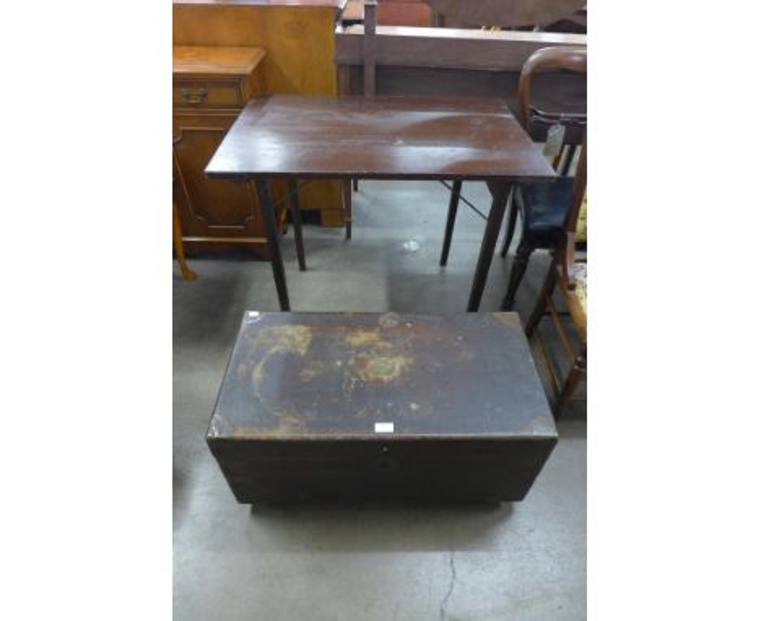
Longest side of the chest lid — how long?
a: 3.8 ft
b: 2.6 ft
b
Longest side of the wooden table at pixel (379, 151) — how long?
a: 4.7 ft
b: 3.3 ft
b
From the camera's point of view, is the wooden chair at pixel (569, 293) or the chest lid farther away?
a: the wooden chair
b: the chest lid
a
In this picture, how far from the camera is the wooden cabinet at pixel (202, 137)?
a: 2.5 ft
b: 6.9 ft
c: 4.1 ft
b
